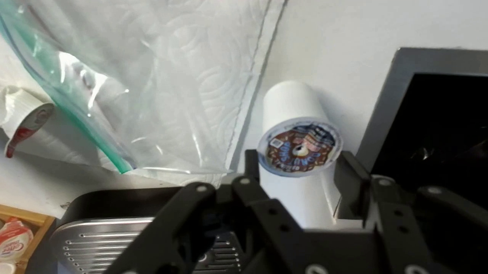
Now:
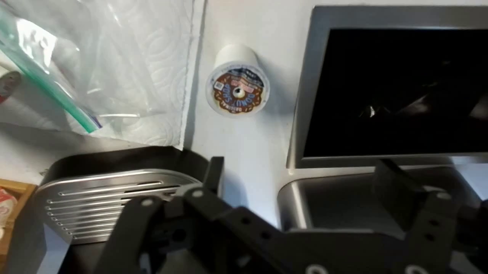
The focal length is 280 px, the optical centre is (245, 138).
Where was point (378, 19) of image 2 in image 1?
[473, 65]
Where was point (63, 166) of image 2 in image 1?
[87, 204]
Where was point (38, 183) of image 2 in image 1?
[57, 216]
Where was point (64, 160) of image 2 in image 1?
[89, 195]
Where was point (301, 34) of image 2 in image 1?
[378, 77]
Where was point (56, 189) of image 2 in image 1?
[77, 230]
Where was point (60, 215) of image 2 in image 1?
[78, 256]
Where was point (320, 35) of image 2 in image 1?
[401, 80]
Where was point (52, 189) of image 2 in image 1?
[73, 230]
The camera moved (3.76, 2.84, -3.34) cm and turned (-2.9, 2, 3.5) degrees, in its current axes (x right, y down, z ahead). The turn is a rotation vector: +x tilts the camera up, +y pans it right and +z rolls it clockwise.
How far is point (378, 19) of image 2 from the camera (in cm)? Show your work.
Match in image 1: (473, 65)
Lens distortion: small
Without the rotation = (473, 65) rotated by (2.9, -2, -3.5) degrees = (455, 38)
Disparity in x = 455 − 378 = 77 px
Pixels from centre = 455 − 245 = 210 px
Depth = (focal length × move right − pixels from centre × move ahead) ÷ disparity = (280 × 3.76 − 210 × (-3.34)) ÷ 77 = (1052.8 − (-701.4)) ÷ 77 = 1754.2 ÷ 77 = 22.8 cm
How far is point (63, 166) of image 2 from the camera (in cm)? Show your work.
Match in image 1: (87, 204)
Lens distortion: small
Without the rotation = (87, 204) rotated by (2.9, -2, -3.5) degrees = (80, 200)
Disparity in y = 200 − 166 = 34 px
Pixels from centre = 200 − 138 = 62 px
Depth = (focal length × move down − pixels from centre × move ahead) ÷ disparity = (280 × 2.84 − 62 × (-3.34)) ÷ 34 = (795.2 − (-207.08)) ÷ 34 = 1002.28 ÷ 34 = 29.5 cm
